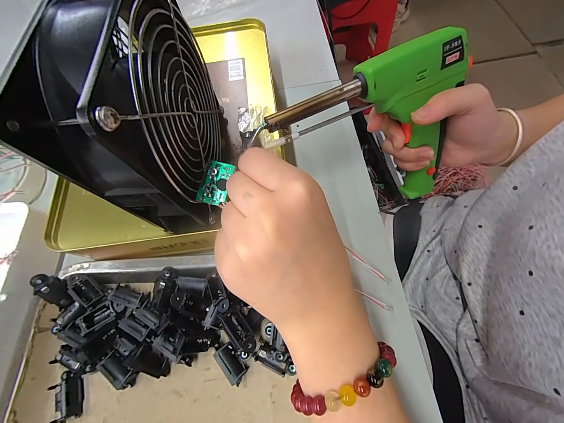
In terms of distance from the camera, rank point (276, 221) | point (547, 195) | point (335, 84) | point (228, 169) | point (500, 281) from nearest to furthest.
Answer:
1. point (276, 221)
2. point (228, 169)
3. point (547, 195)
4. point (500, 281)
5. point (335, 84)

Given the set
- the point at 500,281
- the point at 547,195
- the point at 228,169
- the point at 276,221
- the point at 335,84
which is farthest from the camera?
the point at 335,84

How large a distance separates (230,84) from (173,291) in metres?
0.204

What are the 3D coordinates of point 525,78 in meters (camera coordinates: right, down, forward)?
(1.297, -0.708, 1.275)

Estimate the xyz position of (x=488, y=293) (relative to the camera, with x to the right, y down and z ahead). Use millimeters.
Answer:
(235, 93, 273)

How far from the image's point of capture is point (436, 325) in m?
0.336

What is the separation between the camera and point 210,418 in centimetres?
18.4

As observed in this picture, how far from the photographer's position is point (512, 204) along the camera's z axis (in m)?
0.257

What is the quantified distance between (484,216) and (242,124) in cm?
29.4

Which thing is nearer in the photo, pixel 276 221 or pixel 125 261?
pixel 276 221

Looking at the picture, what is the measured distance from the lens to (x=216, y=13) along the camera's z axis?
36.4 centimetres

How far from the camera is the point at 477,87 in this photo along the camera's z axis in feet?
0.624

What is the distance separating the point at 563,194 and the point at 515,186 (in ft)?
0.198

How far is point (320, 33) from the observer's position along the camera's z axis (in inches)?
13.30

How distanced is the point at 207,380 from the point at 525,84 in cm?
191.7

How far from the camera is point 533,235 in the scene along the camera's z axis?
21.3 centimetres

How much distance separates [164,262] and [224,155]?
0.109 metres

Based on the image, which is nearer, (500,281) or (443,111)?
(443,111)

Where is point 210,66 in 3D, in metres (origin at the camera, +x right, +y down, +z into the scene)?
(-0.075, -0.152, 0.252)

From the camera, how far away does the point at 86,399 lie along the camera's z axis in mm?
197

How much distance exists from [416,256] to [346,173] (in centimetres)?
21.9

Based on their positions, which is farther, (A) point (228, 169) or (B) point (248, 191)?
(A) point (228, 169)

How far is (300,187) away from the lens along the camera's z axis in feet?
0.371
